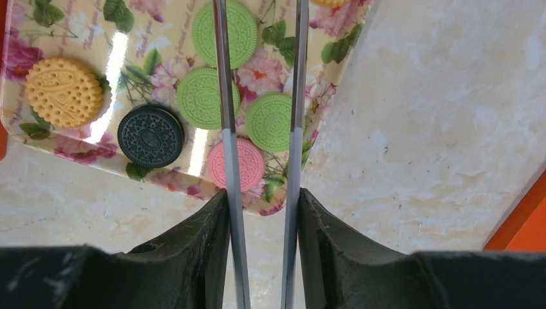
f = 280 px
Operator: To list the orange cookie at [63, 88] after the black cookie at [150, 131] when naming things across the image from one edge to the other, which edge, left or right, do you begin at?
Robot: right
Operator: For the black cookie at [150, 131] to come early in a sideways sweep across the picture, which side should the sweep start on, left or right?
Robot: left
